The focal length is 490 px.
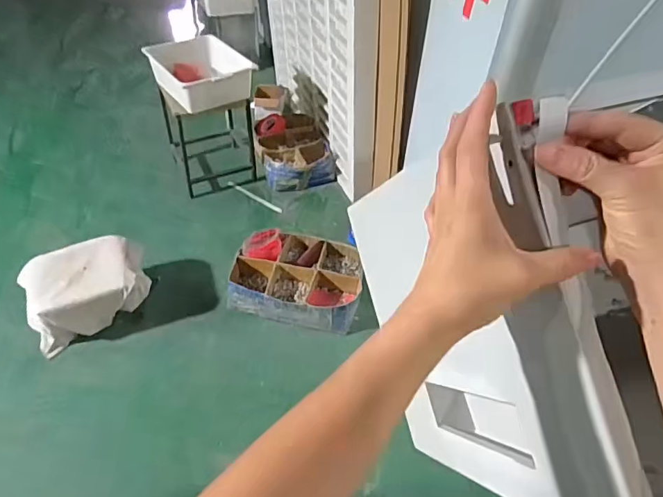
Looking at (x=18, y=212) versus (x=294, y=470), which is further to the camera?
(x=18, y=212)

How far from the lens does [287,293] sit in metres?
1.39

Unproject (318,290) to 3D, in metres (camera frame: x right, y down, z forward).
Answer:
(-0.039, 0.121, 1.399)

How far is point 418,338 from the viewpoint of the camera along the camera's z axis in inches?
10.71

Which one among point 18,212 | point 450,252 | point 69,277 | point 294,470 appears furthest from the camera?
point 18,212

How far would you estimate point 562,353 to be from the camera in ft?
1.03

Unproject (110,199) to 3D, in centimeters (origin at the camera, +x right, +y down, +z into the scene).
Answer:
(-80.5, -17.8, 172.9)

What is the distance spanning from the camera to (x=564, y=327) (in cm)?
30.8

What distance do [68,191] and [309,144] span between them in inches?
35.18

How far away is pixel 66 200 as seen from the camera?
169.0cm

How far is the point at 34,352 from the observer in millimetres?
1244

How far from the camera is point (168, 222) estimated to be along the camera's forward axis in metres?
1.69

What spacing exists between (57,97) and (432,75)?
5.666 ft

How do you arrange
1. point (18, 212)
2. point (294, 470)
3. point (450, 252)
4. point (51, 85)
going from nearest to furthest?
point (294, 470) < point (450, 252) < point (18, 212) < point (51, 85)

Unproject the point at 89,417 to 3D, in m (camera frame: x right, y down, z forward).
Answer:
(-0.611, 0.427, 1.200)

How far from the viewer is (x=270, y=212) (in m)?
1.69

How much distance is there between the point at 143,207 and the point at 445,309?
1627mm

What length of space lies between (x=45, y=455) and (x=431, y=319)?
1212 millimetres

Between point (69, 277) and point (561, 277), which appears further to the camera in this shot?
point (69, 277)

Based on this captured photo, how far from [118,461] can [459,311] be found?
1.18 metres

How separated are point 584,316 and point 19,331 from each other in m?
1.41

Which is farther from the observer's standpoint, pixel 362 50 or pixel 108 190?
pixel 108 190

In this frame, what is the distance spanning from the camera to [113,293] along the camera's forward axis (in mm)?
1271
